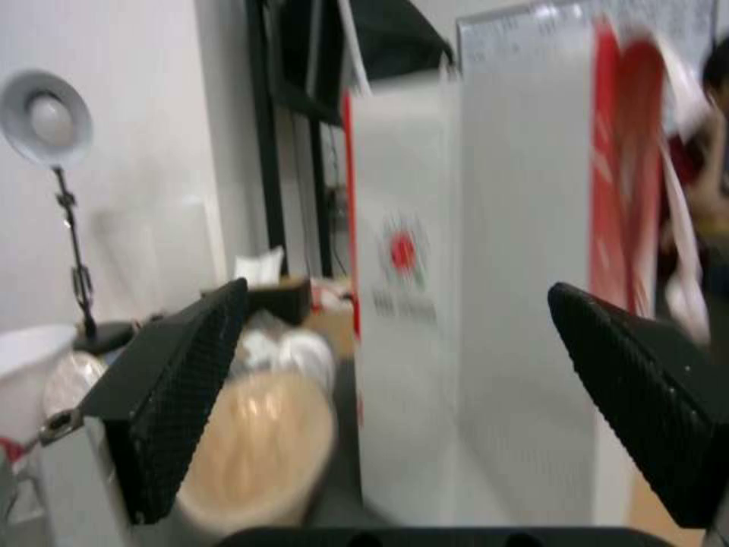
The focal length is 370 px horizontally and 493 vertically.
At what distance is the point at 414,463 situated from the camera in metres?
0.299

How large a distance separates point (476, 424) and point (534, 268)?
9.5 cm

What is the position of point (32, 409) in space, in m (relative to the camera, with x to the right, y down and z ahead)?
(-0.452, 0.138, 0.498)

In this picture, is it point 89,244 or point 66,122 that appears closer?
point 66,122

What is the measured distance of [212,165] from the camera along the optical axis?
873 mm

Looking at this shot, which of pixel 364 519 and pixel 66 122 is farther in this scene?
pixel 66 122

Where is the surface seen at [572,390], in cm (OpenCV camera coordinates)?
(11.6, 4.8, 20.4)

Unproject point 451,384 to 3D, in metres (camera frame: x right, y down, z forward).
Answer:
(0.064, 0.060, 0.269)

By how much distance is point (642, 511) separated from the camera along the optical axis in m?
0.321

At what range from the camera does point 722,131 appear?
4.138ft

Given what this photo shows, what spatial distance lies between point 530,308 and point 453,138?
3.71 inches

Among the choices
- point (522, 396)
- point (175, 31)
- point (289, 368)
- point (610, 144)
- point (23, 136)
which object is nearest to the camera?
point (610, 144)

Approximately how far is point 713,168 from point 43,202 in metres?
2.098

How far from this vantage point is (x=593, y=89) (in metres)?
0.175

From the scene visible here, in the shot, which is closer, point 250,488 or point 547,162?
point 547,162

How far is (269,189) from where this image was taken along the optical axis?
1004mm

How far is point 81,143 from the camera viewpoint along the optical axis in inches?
26.24

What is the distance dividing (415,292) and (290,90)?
0.687 meters

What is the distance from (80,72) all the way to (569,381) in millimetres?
1135

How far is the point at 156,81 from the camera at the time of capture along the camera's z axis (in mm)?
861

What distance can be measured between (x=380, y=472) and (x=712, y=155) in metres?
1.614

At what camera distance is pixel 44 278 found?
1.014 meters

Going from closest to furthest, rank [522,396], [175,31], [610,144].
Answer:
[610,144] → [522,396] → [175,31]
